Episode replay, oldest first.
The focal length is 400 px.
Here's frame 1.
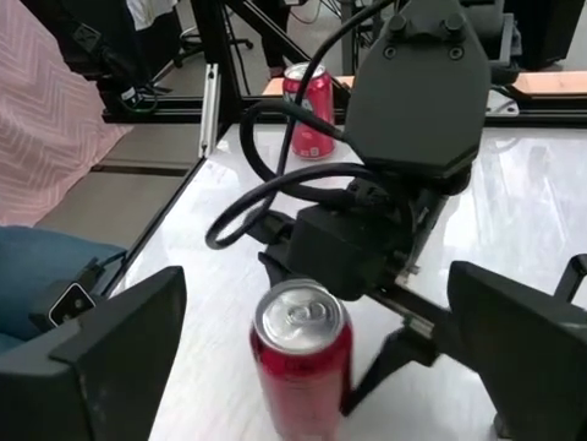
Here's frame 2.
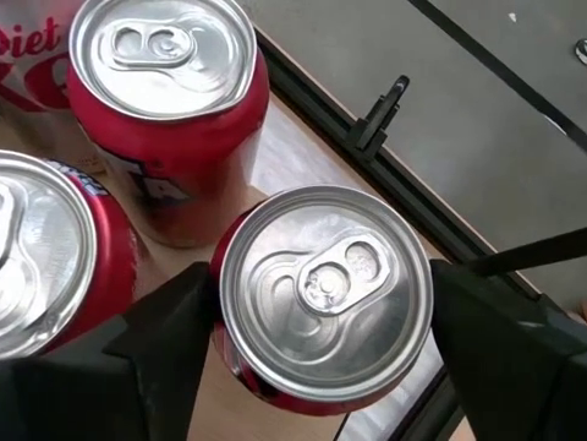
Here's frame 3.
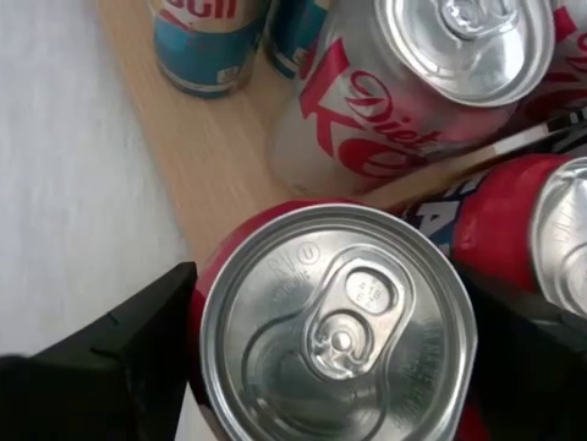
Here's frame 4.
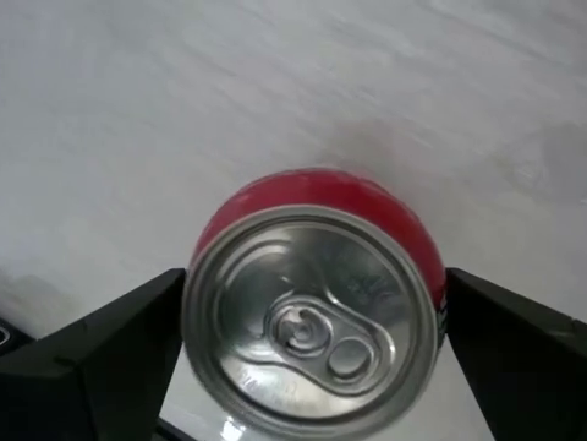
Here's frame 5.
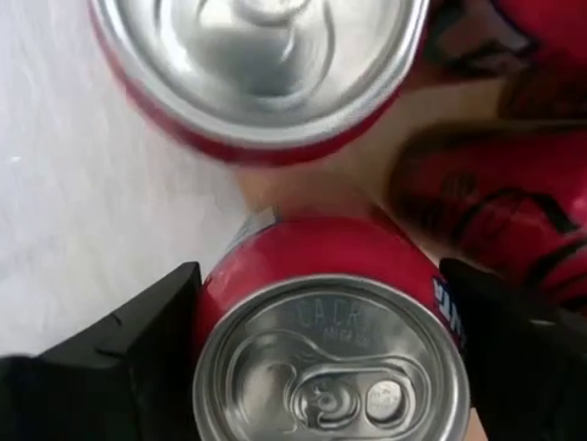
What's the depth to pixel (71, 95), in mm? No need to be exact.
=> I'd estimate 205 millimeters.
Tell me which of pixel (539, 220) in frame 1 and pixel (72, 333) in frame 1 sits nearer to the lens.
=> That's pixel (72, 333) in frame 1.
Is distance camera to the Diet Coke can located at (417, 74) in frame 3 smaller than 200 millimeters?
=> Yes
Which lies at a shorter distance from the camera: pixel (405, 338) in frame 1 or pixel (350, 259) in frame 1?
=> The closer one is pixel (350, 259) in frame 1.
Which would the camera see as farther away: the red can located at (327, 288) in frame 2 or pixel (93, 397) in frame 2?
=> The red can located at (327, 288) in frame 2 is farther.
